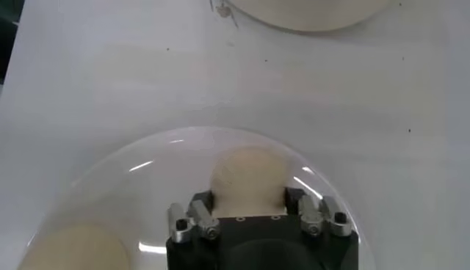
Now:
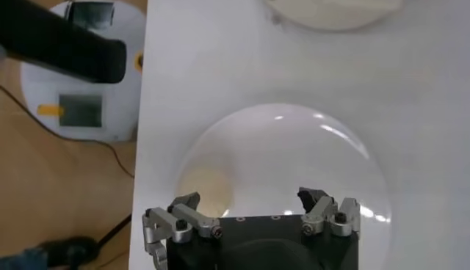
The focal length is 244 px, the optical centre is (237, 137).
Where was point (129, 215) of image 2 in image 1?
hidden
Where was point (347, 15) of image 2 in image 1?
[319, 13]
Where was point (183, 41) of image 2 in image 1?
[86, 30]
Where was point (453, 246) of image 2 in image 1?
out of view
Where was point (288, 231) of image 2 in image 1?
on the gripper
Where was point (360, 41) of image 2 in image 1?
[335, 48]
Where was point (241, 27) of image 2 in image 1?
[174, 17]
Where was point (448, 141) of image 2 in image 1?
[451, 187]
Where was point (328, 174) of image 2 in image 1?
hidden
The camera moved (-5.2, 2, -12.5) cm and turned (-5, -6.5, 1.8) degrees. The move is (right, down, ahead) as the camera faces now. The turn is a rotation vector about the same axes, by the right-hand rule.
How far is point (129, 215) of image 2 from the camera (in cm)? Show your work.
In image 1: hidden, so can't triangulate
Depth ≈ 109.3 cm
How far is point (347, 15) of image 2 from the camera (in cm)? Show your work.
In image 1: (319, 13)
Lens distortion: small
Without the rotation = (319, 13) rotated by (5, 6.5, -1.8) degrees = (352, -25)
Parallax in y = -25 - 15 = -40 px
Pixels from centre = -25 - 137 = -162 px
Depth = (focal length * move down - pixels from centre * move ahead) / parallax = (244 * 2 - (-162) * (-12.5)) / (-40) = (488 - 2025) / (-40) = -1537 / (-40) = 38.4 cm
